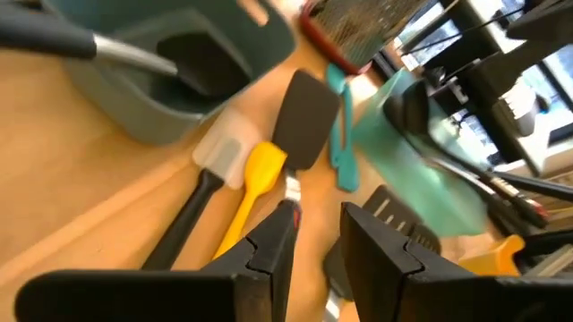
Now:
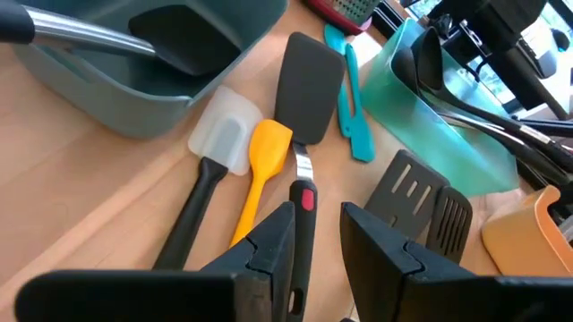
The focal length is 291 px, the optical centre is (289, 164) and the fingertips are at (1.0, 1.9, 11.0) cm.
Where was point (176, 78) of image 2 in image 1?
[190, 96]
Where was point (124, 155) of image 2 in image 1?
[135, 157]
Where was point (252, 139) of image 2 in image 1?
[249, 157]
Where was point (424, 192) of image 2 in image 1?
[399, 226]
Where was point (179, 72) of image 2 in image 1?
[196, 92]
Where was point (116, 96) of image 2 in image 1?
[141, 107]
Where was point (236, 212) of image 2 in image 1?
[225, 223]
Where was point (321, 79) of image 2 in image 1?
[318, 113]
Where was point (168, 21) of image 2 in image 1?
[191, 46]
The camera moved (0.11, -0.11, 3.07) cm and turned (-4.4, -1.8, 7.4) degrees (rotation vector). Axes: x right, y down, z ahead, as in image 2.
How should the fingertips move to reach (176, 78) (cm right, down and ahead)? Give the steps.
Match in image 1: (190, 96)
Lens distortion: small
Without the rotation = (190, 96) rotated by (4.4, 1.8, -7.4) degrees = (189, 86)
Shift in x = 189 - 176 = 13 px
Pixels from centre = 189 - 289 = -100 px
Depth = (focal length * move right - pixels from centre * move ahead) / shift = (291 * 0.11 - (-100) * 3.07) / 13 = (32.01 - (-307)) / 13 = 339.01 / 13 = 26.1 cm
Right of the camera = (x - centre x) * depth / focal length = (176 - 289) * 26.1 / 291 = -10.1 cm
Down from the camera = (y - centre y) * depth / focal length = (78 - 164) * 26.1 / 291 = -7.7 cm
From the fingertips = (right, down, depth) - fingertips = (-10.1, -7.7, 26.1) - (1.0, 1.9, 11.0) = (-11.1, -9.6, 15.1) cm
If I closed now, would that point be between the fingertips? no
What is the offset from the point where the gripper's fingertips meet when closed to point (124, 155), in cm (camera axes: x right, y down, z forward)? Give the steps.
Match in image 1: (135, 157)
Lens distortion: small
Without the rotation = (135, 157) rotated by (4.4, 1.8, -7.4) degrees = (145, 154)
Shift in x = 145 - 124 = 21 px
Pixels from centre = 145 - 289 = -144 px
Depth = (focal length * move right - pixels from centre * move ahead) / shift = (291 * 0.11 - (-144) * 3.07) / 21 = (32.01 - (-442.08)) / 21 = 474.09 / 21 = 22.6 cm
Right of the camera = (x - centre x) * depth / focal length = (124 - 289) * 22.6 / 291 = -12.8 cm
Down from the camera = (y - centre y) * depth / focal length = (155 - 164) * 22.6 / 291 = -0.7 cm
From the fingertips = (right, down, depth) - fingertips = (-12.8, -0.7, 22.6) - (1.0, 1.9, 11.0) = (-13.8, -2.6, 11.6) cm
If I closed now, would that point be between the fingertips? no
